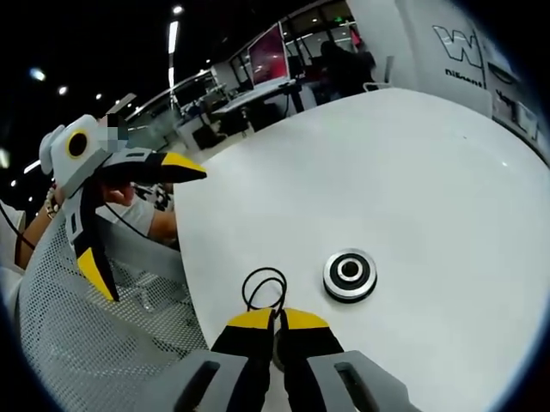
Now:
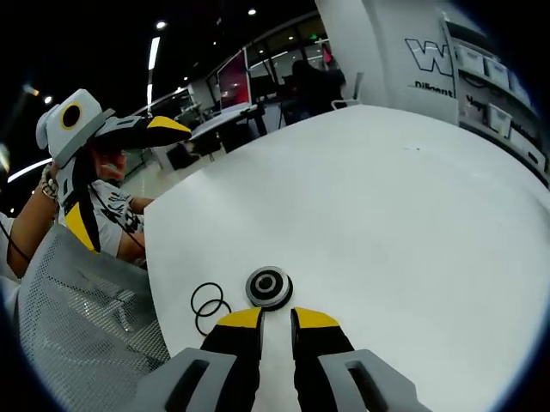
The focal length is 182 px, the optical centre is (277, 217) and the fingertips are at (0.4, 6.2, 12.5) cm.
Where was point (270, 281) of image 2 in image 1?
[355, 267]
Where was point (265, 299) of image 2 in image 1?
[341, 288]
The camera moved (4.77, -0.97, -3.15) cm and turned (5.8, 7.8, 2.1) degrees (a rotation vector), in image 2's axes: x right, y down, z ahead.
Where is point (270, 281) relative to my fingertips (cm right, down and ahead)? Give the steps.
Match in image 1: (355, 267)
Lens distortion: too large to triangulate
Depth by eye ≈ 16.2 cm
Right of the camera ≈ -0.7 cm
Down from the camera ≈ 6.0 cm
From the fingertips = (right, down, depth) - fingertips = (-0.7, 6.0, 16.2) - (0.4, 6.2, 12.5) = (-1.1, -0.2, 3.7) cm
Between the fingers? no
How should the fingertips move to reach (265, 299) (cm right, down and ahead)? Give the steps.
Match in image 1: (341, 288)
Lens distortion: too large to triangulate
Depth by eye ≈ 14.9 cm
Right of the camera ≈ -1.1 cm
Down from the camera ≈ 7.2 cm
From the fingertips = (right, down, depth) - fingertips = (-1.1, 7.2, 14.9) - (0.4, 6.2, 12.5) = (-1.5, 1.0, 2.4) cm
Between the fingers? no
